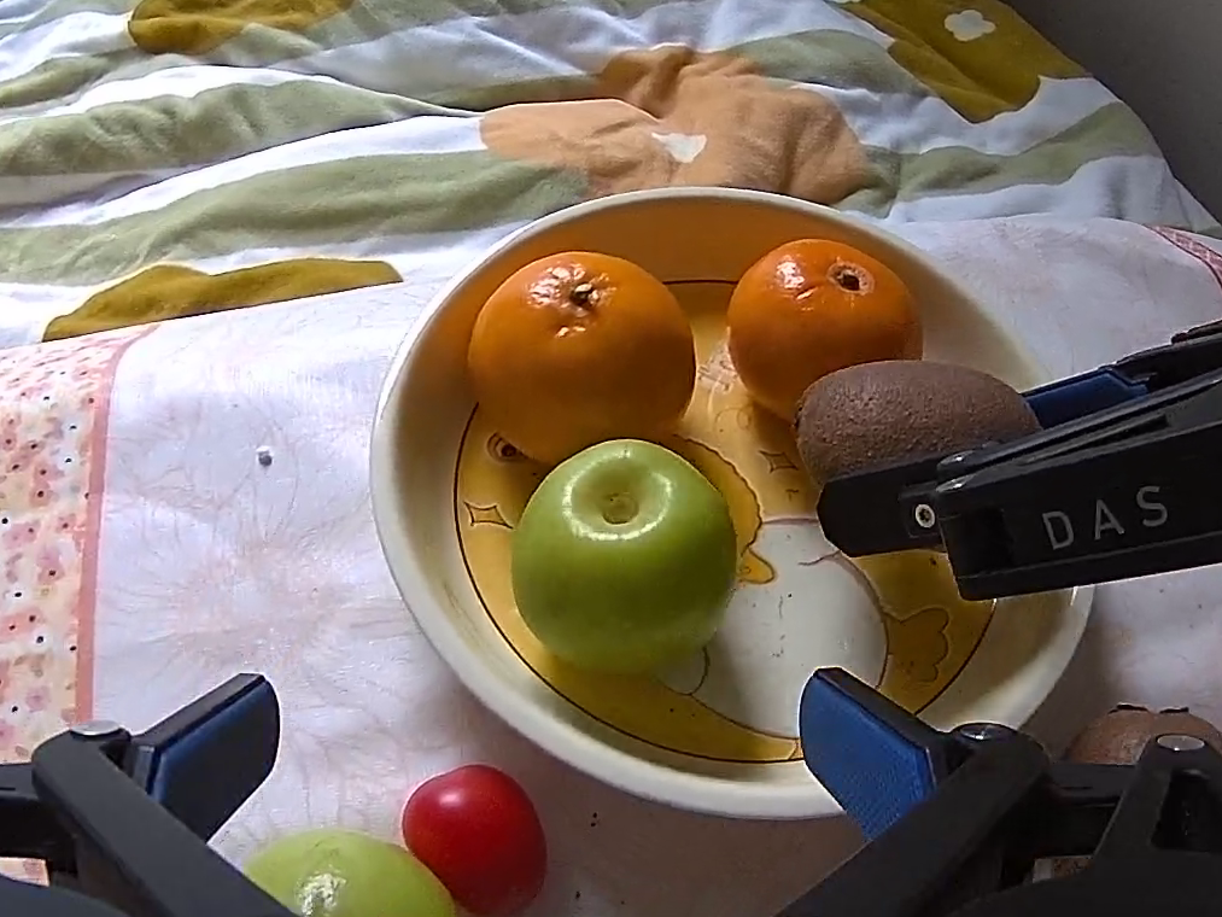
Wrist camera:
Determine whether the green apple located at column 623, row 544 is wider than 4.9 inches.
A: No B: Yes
A
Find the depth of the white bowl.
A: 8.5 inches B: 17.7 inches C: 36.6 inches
A
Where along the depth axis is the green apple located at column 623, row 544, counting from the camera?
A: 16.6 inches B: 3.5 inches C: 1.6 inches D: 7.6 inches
D
